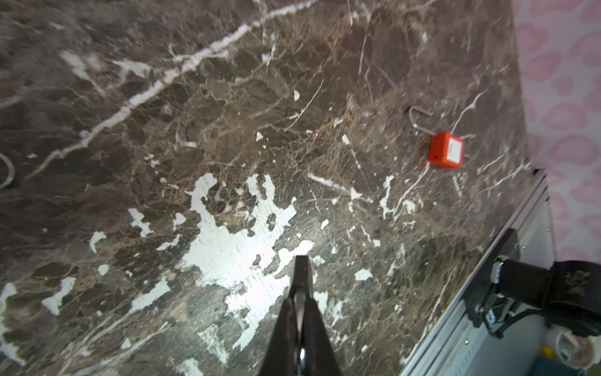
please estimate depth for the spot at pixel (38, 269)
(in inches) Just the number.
5.0
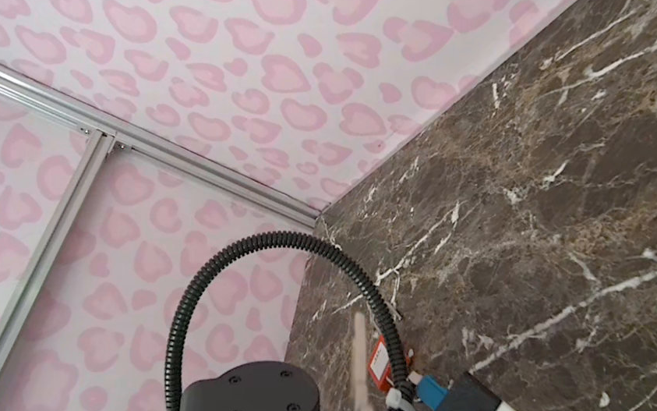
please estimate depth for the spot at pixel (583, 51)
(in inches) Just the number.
17.9
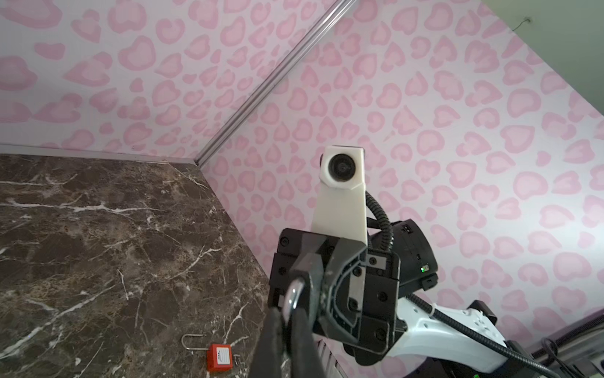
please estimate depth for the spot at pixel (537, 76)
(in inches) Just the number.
26.4
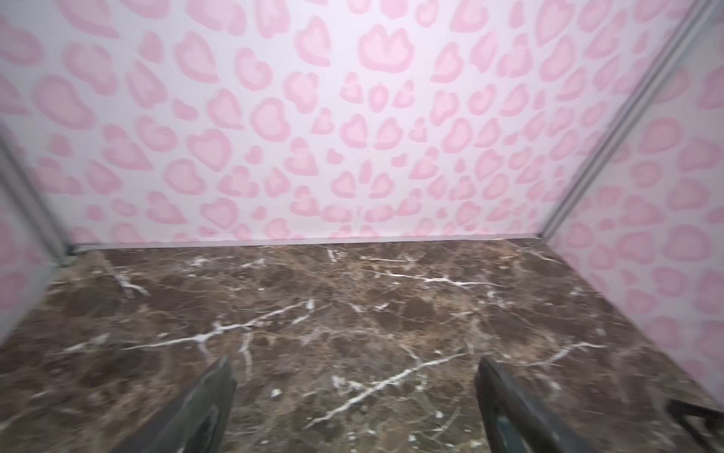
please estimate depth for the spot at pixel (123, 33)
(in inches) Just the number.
14.1
